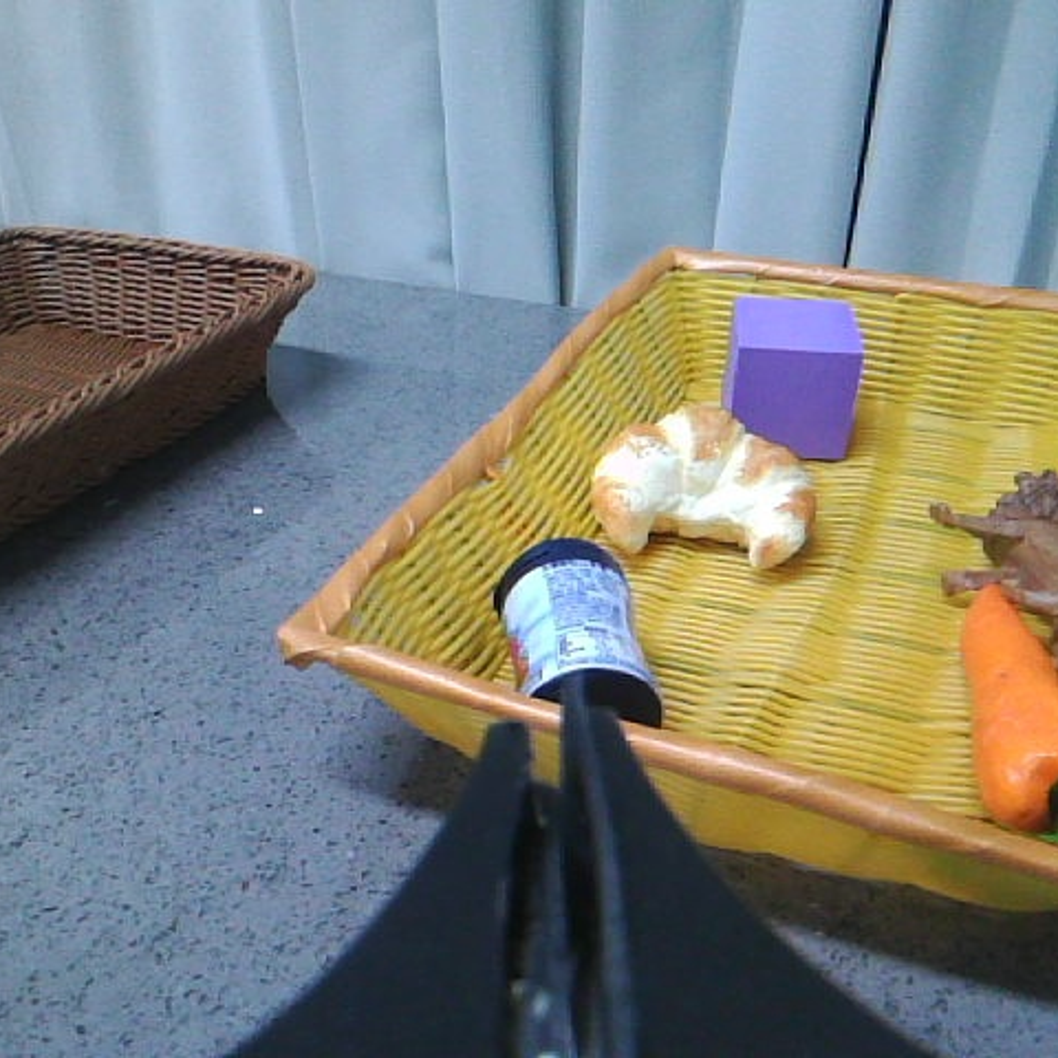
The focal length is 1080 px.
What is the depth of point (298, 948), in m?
0.309
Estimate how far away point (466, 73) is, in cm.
72.5
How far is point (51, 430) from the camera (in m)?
0.460
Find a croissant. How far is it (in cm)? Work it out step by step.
Position in the image: (702, 488)
Endpoints: (593, 470), (814, 496)
Size in pixels = sqrt((814 - 593)^2 + (496 - 470)^2) = 223 px
True size ≈ 9.5 cm
Distance = focal length * true size / size in pixels = 1080 * 9.5 / 223 = 46.0 cm
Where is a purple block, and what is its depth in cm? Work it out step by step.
Position in the image: (796, 375)
Endpoints: (728, 369), (860, 383)
Size in pixels = sqrt((860 - 728)^2 + (383 - 369)^2) = 133 px
True size ≈ 6.2 cm
Distance = focal length * true size / size in pixels = 1080 * 6.2 / 133 = 50.3 cm
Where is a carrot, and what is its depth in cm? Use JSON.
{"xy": [1028, 706], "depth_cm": 33.7}
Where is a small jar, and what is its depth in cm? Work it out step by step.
Position in the image: (580, 629)
Endpoints: (514, 659), (633, 624)
Size in pixels = sqrt((633 - 514)^2 + (659 - 624)^2) = 124 px
True size ≈ 4.1 cm
Distance = focal length * true size / size in pixels = 1080 * 4.1 / 124 = 35.7 cm
